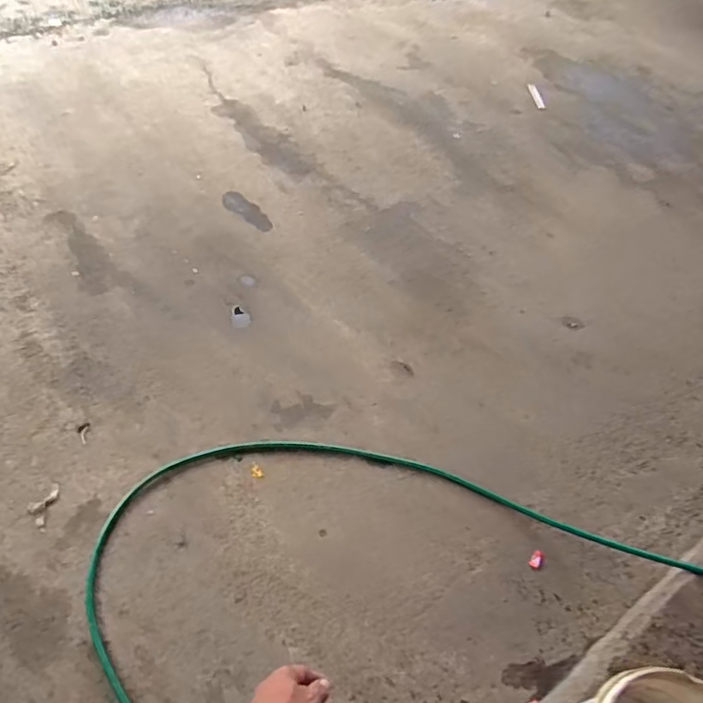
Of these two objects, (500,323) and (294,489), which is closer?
(294,489)

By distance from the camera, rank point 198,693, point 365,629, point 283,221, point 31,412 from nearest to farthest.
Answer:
point 198,693 → point 365,629 → point 31,412 → point 283,221

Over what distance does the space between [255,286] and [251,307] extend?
0.458 ft

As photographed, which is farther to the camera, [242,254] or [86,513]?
[242,254]

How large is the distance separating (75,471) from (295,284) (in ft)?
3.915

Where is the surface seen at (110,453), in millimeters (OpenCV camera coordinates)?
(-828, 352, 1749)

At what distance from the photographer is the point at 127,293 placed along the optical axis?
2.311 m

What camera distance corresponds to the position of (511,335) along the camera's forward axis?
7.437 feet

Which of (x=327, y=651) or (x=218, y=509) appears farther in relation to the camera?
(x=218, y=509)

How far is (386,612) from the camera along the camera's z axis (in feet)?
4.712

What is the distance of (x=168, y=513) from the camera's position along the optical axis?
63.70 inches

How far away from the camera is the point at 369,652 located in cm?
137.0

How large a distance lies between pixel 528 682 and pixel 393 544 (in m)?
0.490

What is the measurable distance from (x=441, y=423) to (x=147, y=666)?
47.92 inches

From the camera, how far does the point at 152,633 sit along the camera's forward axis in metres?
1.372

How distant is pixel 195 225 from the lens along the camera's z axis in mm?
2697

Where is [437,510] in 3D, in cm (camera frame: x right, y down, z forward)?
(26.9, 51.1, 166.7)

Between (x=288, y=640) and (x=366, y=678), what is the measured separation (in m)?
0.227

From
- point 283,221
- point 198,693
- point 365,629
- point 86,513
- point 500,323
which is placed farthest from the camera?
point 283,221

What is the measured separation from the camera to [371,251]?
2.648 metres

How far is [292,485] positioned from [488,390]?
866 millimetres

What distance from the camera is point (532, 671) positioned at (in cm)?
136.9

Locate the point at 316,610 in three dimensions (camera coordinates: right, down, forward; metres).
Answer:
(-0.101, 0.728, 1.434)
